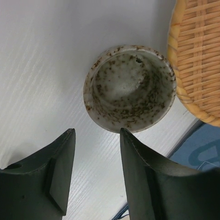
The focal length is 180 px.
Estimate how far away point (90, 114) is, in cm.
14.6
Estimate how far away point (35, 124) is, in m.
0.19
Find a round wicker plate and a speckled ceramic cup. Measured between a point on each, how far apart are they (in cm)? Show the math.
Round wicker plate: at (207, 59), depth ≈ 15.6 cm
Speckled ceramic cup: at (129, 86), depth ≈ 17.2 cm
Difference in the image plane ≈ 6.9 cm
Depth difference = 17.2 - 15.6 = 1.6 cm
Straight-line distance = √(difference in the image plane² + depth difference²) = √(6.9² + 1.6²) = 7.1 cm
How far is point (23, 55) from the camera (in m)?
0.16
